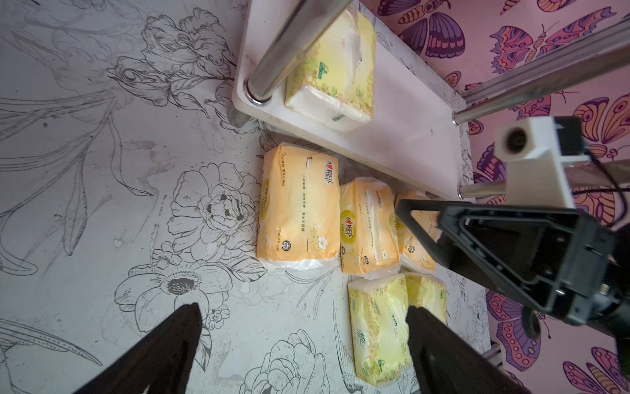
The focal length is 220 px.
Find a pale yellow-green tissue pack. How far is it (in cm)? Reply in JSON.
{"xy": [331, 84], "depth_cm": 21.8}
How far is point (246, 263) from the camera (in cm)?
25.6
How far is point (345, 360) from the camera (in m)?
0.317
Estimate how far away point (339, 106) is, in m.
0.229
